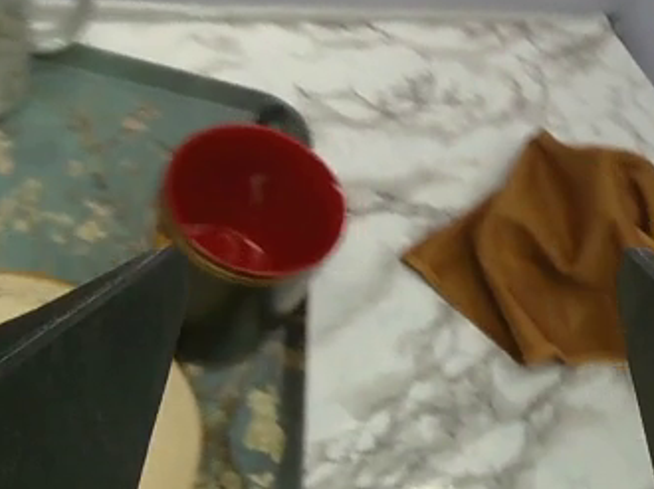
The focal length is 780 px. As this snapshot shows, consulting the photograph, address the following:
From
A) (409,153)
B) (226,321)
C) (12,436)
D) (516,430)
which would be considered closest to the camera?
(12,436)

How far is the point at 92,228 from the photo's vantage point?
0.52m

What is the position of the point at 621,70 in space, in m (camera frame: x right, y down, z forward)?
(0.345, -0.204, 0.864)

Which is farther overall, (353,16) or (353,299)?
(353,16)

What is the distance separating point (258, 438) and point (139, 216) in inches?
6.60

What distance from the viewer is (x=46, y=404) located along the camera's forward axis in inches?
4.15

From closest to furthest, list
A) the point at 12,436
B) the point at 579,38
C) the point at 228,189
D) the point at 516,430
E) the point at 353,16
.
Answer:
the point at 12,436 < the point at 228,189 < the point at 516,430 < the point at 353,16 < the point at 579,38

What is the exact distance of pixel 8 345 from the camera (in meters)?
0.10

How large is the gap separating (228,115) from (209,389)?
0.23m

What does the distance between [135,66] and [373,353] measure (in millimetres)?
279

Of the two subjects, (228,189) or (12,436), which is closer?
(12,436)

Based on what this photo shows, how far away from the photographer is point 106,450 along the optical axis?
0.405 feet

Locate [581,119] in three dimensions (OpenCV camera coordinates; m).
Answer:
(0.267, -0.130, 0.782)

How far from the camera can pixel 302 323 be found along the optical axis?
0.52 metres

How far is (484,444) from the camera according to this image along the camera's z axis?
0.54 meters

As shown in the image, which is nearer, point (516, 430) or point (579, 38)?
point (516, 430)

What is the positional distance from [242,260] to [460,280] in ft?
0.59

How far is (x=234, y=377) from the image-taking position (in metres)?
0.50

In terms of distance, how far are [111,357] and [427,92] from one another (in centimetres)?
63.1

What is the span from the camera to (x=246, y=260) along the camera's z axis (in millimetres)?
518

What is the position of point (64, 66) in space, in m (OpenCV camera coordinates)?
(-0.191, -0.131, 0.586)

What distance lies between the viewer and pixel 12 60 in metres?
0.51

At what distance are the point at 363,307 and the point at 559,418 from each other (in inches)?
6.58
